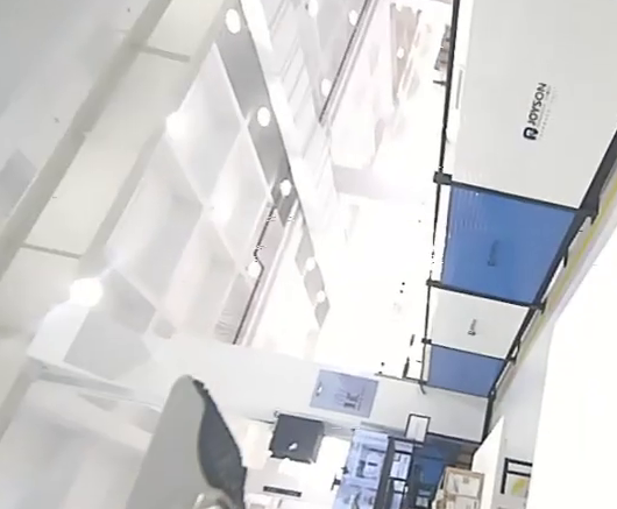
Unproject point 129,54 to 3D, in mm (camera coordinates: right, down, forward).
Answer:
(-898, -1110, 3898)

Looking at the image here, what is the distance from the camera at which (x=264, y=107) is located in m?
4.985

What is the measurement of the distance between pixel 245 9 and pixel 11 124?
171.7 centimetres

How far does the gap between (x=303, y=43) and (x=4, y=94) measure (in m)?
2.415

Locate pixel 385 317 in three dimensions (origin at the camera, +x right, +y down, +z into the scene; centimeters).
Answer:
(74.7, 61.6, 521.5)

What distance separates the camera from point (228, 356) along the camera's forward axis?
15.076 feet

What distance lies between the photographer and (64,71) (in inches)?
142.92

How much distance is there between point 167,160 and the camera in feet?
13.928

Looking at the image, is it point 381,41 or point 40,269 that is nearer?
point 40,269

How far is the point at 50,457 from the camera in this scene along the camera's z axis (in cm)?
390.3

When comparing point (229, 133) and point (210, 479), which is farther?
point (229, 133)

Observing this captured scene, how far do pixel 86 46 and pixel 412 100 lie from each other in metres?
2.644

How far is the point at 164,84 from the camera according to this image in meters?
3.813

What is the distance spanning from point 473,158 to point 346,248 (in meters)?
3.069

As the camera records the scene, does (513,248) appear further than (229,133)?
No

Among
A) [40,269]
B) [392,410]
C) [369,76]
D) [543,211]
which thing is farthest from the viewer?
[369,76]

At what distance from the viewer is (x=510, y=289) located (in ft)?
10.374

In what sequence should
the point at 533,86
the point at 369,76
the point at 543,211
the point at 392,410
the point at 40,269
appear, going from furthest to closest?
the point at 369,76 > the point at 392,410 > the point at 40,269 > the point at 543,211 > the point at 533,86

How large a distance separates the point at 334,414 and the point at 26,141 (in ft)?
8.103

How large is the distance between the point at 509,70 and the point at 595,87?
1.127 feet

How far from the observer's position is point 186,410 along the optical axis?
4.57 inches

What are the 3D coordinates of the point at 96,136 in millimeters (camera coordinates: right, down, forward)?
(-1053, -601, 3737)

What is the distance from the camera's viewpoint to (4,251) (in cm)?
349.9
